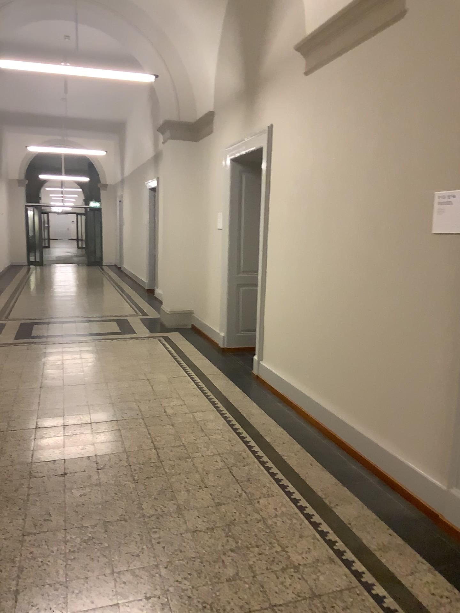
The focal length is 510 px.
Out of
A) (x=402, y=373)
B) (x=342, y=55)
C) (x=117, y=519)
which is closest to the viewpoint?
(x=117, y=519)

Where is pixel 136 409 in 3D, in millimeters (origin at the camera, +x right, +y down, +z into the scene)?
(-769, 912, 4219)

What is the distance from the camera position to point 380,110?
321 centimetres

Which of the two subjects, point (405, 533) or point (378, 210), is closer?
point (405, 533)

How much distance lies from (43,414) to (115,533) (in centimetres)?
179

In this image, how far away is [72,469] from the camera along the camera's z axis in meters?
3.16

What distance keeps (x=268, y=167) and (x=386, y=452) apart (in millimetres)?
2927

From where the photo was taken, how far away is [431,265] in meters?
2.78

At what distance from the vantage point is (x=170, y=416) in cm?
410

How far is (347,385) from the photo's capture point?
3.65 meters

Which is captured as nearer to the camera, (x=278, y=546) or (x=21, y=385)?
(x=278, y=546)

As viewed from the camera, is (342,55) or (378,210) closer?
(378,210)

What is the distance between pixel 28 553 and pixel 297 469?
1.63 metres

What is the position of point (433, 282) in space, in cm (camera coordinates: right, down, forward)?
(112, -9, 277)

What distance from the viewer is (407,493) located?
292cm

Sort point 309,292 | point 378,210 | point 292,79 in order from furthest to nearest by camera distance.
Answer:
point 292,79 > point 309,292 > point 378,210

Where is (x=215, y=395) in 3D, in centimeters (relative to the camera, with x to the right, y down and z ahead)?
(-12, 88, 468)

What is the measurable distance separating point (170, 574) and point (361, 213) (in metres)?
2.45

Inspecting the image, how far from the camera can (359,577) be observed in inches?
89.0

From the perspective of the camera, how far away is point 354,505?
9.30 ft

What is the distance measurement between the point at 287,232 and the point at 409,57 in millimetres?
1908

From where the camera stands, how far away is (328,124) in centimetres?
385

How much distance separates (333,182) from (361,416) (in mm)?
1715
